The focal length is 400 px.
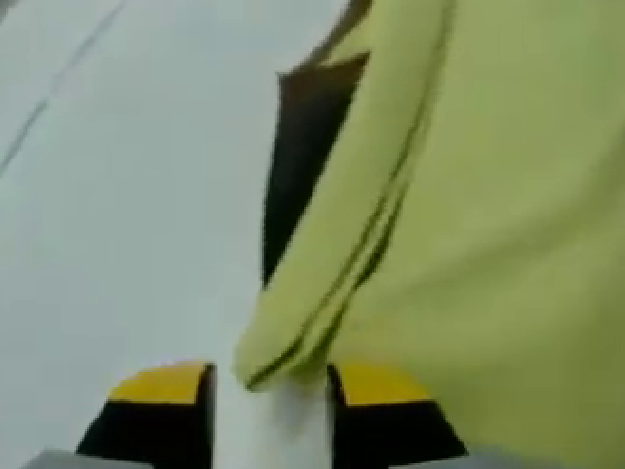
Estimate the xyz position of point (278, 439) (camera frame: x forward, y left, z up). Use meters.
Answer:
(0.136, 0.011, -0.077)

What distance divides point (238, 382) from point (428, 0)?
0.717 feet

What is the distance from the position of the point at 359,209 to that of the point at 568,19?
0.160 metres

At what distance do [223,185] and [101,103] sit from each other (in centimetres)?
15.4

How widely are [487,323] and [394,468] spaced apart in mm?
77

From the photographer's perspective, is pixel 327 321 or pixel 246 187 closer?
pixel 327 321

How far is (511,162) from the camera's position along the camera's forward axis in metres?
0.148

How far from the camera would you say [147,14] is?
0.304 m

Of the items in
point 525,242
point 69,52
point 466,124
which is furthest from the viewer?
point 69,52

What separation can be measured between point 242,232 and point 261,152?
1.66 inches

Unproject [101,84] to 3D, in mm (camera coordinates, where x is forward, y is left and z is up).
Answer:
(276, 169, 119)

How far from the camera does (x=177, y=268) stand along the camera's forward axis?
0.181 meters

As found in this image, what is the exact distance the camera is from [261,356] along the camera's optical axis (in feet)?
0.464

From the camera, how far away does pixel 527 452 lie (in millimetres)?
107

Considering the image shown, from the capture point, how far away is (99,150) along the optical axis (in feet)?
0.782

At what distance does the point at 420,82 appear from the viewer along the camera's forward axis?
0.176 meters

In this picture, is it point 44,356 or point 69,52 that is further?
point 69,52

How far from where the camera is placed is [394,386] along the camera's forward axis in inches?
3.84

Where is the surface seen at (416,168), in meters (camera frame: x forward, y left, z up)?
(0.161, -0.043, 0.027)

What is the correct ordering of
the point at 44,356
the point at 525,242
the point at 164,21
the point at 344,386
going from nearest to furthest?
the point at 344,386, the point at 525,242, the point at 44,356, the point at 164,21

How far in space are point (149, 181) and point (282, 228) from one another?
93mm

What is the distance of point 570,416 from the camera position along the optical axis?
0.348ft

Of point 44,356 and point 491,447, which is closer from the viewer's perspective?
point 491,447
